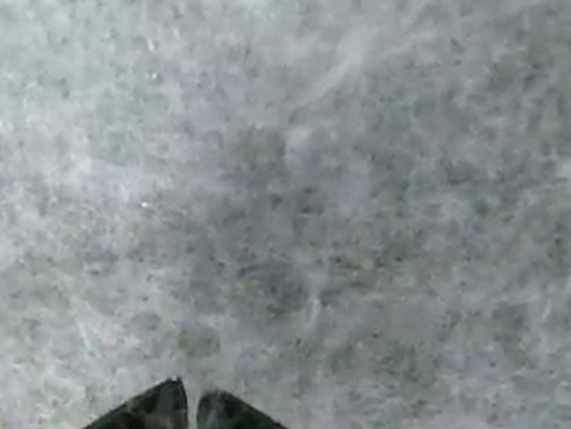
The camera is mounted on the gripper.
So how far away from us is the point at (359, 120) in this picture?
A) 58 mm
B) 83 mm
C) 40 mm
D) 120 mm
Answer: D) 120 mm
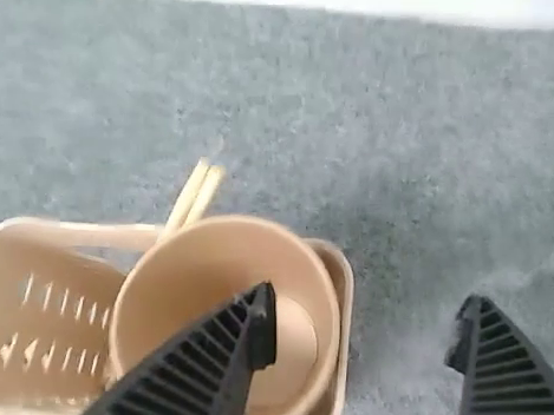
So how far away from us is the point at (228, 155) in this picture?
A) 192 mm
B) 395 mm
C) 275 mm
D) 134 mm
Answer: B) 395 mm
